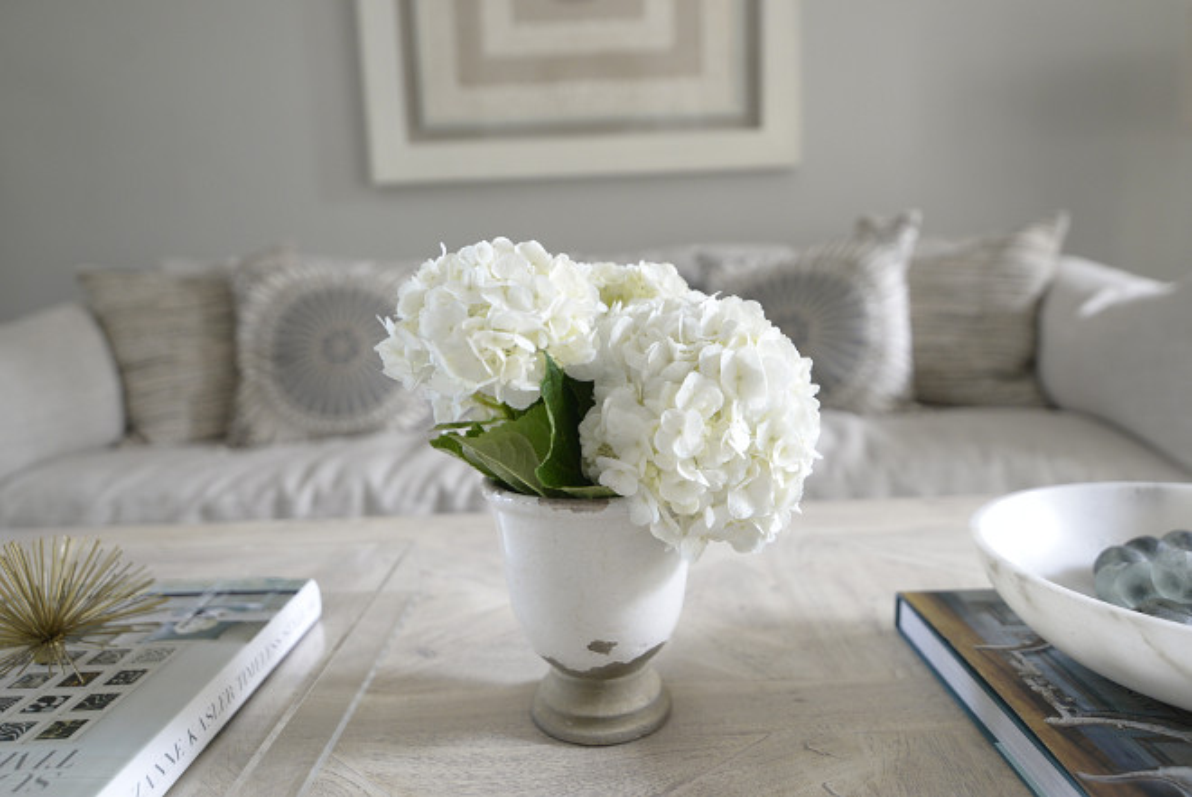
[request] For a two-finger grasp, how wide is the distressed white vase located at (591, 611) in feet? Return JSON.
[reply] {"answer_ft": 0.5}
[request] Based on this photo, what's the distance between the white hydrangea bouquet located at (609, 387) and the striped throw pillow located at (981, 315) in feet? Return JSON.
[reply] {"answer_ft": 4.2}
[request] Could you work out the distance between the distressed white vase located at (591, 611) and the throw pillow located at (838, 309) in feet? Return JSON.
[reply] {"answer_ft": 3.6}
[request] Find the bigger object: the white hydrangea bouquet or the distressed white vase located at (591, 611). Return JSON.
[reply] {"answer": "white hydrangea bouquet"}
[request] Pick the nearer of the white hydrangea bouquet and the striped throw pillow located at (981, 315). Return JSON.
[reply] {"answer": "white hydrangea bouquet"}
